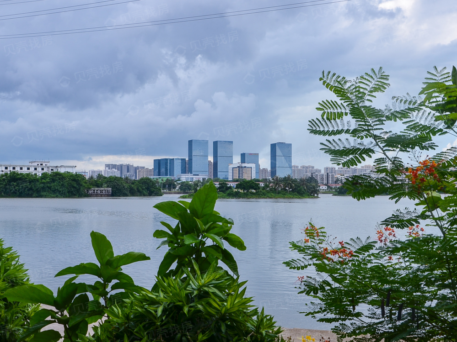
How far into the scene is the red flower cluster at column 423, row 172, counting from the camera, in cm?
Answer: 231.1 centimeters
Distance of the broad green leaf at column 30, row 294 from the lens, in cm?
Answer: 200.1 centimeters
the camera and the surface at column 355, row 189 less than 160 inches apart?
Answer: Yes
